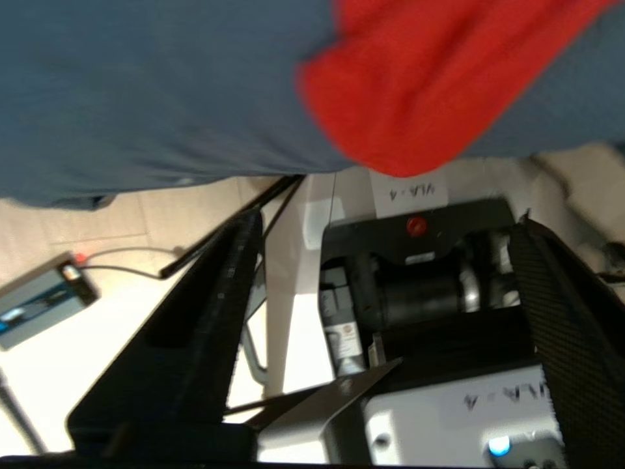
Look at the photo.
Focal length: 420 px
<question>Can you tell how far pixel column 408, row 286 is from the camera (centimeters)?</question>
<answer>64.2 centimeters.</answer>
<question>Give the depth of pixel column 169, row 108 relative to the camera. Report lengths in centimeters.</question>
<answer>27.2 centimeters.</answer>
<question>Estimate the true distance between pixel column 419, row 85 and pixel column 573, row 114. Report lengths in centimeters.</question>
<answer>11.1 centimeters.</answer>
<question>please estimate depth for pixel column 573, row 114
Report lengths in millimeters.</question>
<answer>252 millimeters.</answer>
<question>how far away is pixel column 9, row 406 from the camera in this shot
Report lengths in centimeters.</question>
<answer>103.7 centimeters.</answer>
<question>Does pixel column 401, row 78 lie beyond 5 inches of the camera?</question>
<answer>Yes.</answer>
